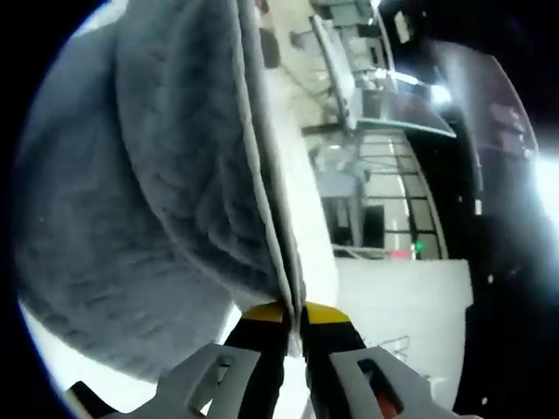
What is the Euclidean distance between the towel seen at column 148, row 175 and the spot at pixel column 270, row 320? 0.13 m
What is the true 3D distance from the spot at pixel column 345, row 285 to the spot at pixel column 328, row 180? 1.55 m
Distance from camera: which is greater, the spot at pixel column 328, row 180 or the towel seen at column 148, row 175? The spot at pixel column 328, row 180
